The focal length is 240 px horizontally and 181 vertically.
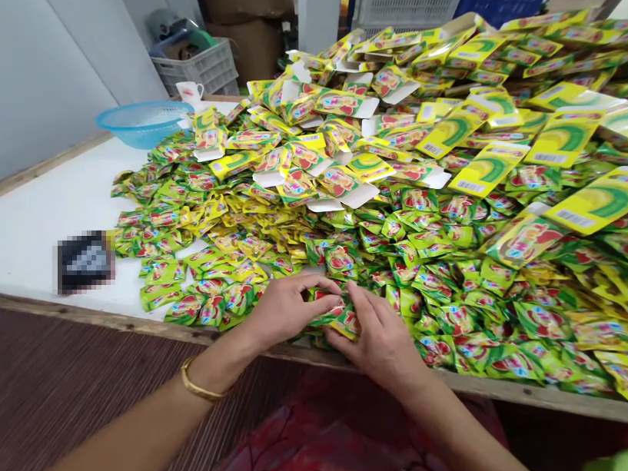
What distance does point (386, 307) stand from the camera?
0.287 metres

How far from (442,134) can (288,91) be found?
319mm

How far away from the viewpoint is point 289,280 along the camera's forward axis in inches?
10.49

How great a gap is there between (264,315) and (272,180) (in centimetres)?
27.7

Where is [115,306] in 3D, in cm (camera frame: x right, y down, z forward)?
(-31.1, 14.9, 36.6)

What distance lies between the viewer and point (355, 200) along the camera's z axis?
1.268 feet

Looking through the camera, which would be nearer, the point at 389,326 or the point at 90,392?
the point at 389,326

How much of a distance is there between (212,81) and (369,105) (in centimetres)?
162.1

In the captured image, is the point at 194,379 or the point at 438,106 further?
the point at 438,106

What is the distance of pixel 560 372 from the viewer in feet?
1.036

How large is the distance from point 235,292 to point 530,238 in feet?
1.438

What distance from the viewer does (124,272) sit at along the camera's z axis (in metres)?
0.403

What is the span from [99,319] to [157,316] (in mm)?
71

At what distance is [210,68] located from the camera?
4.570 ft

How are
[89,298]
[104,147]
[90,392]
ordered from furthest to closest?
[90,392]
[104,147]
[89,298]

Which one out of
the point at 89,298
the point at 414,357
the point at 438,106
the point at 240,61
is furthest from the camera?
the point at 240,61

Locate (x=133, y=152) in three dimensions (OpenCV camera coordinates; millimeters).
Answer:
(-568, -347, 711)

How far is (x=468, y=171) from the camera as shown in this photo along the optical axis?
39.3 cm

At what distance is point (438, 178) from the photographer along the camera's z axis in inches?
16.24

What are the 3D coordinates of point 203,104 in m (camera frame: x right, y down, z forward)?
(-0.488, -0.764, 0.999)

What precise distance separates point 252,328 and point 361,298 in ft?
0.414

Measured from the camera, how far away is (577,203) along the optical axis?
1.103ft

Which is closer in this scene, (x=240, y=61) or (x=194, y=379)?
(x=194, y=379)
